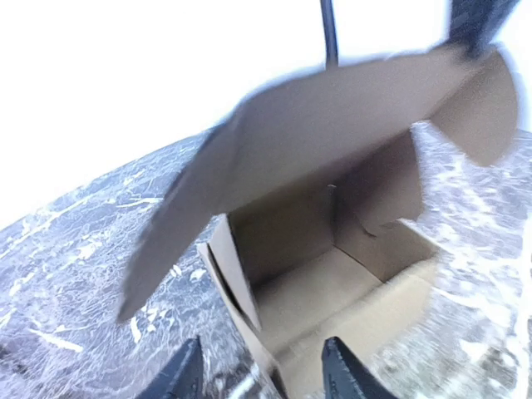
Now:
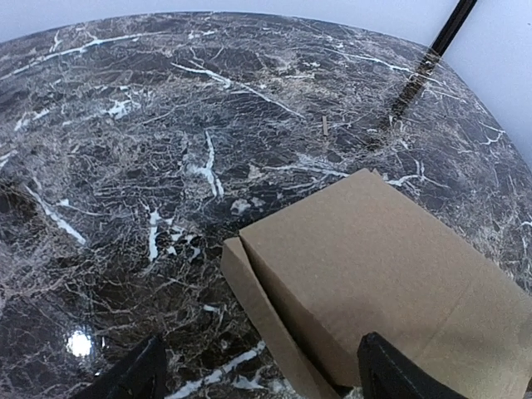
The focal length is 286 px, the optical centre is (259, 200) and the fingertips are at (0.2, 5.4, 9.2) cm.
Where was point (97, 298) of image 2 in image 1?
[100, 386]
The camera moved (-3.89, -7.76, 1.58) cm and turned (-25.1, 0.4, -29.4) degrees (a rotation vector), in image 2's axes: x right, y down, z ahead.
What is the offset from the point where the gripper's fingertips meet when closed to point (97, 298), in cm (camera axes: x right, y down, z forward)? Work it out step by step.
Same point in image 1: (100, 386)
Lens distortion: noticeable, but triangulation still works here
Corrected for the turn = (100, 386) rotated by (25.1, -0.4, 29.4) degrees = (80, 158)
Disparity in y = 158 - 298 = -140 px
Pixels from centre = 158 - 200 = -42 px
Depth = (focal length × move down - pixels from centre × move ahead) / disparity = (286 × (-7.76) - (-42) × 1.58) / (-140) = (-2219.36 - (-66.36)) / (-140) = -2153 / (-140) = 15.4 cm
Right of the camera ≈ -10.2 cm
Down from the camera ≈ 6.2 cm
From the fingertips = (right, down, depth) - fingertips = (-10.2, 6.2, 15.4) - (0.2, 5.4, 9.2) = (-10.4, 0.8, 6.2) cm
Between the fingers? no
